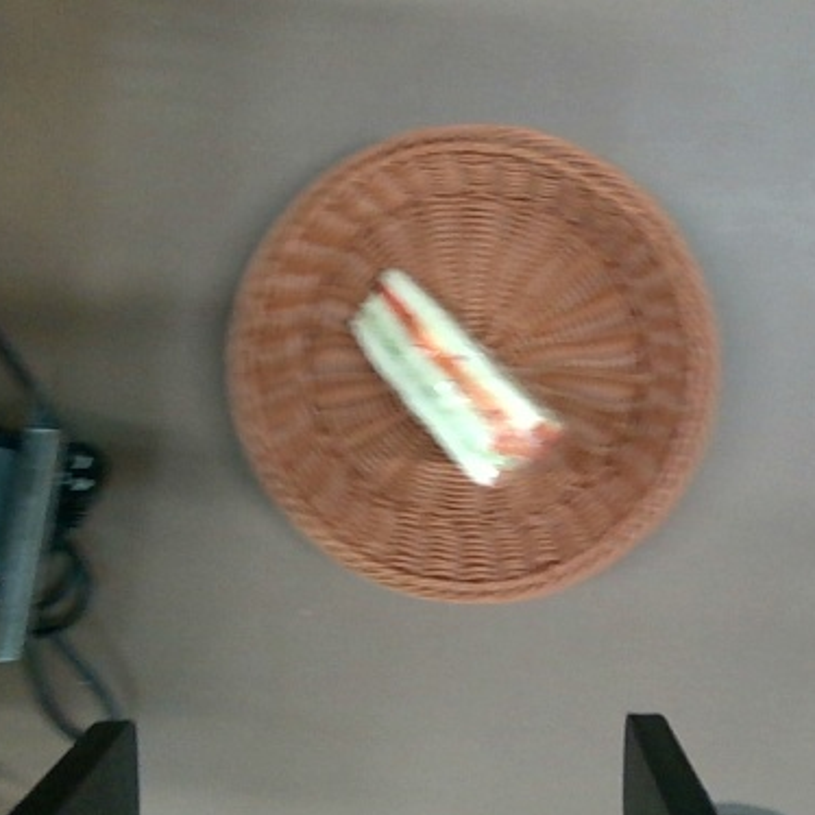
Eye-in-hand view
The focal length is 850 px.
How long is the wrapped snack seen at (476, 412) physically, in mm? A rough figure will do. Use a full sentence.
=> The length of the wrapped snack seen at (476, 412) is about 143 mm.
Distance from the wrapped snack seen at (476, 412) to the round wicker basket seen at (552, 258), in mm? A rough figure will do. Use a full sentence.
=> Between the round wicker basket seen at (552, 258) and the wrapped snack seen at (476, 412), the distance is 116 mm.
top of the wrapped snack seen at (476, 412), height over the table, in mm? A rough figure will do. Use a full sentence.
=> The top of the wrapped snack seen at (476, 412) is 71 mm above the table.
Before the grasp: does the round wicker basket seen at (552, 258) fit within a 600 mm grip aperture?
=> yes
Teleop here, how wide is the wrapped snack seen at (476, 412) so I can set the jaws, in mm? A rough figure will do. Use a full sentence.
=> The real width of the wrapped snack seen at (476, 412) is roughly 56 mm.
